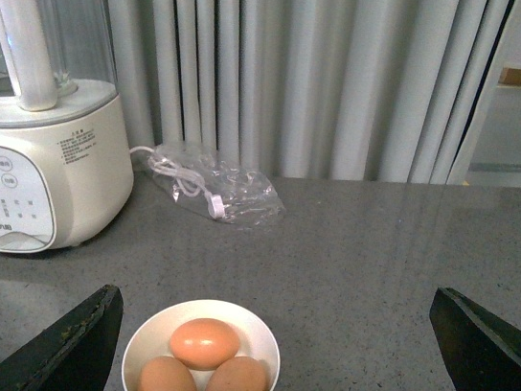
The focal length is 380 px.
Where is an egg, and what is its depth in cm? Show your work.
Position in the image: (205, 341)
Edges: (179, 359), (229, 326)
Apparent size = √((229 − 179)² + (359 − 326)²) = 60 px
Physical size ≈ 4.8 cm
Distance from the camera = focal length × physical size ÷ apparent size = 380 × 4.8 ÷ 60 = 30.4 cm
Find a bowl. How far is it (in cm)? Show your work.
Position in the image: (147, 343)
Edges: (122, 368), (279, 368)
Apparent size = 279 − 122 = 157 px
Physical size ≈ 11.6 cm
Distance from the camera = focal length × physical size ÷ apparent size = 380 × 11.6 ÷ 157 = 28.1 cm
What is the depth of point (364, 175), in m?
0.693
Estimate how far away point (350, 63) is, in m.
0.586
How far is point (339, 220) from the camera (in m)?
0.549
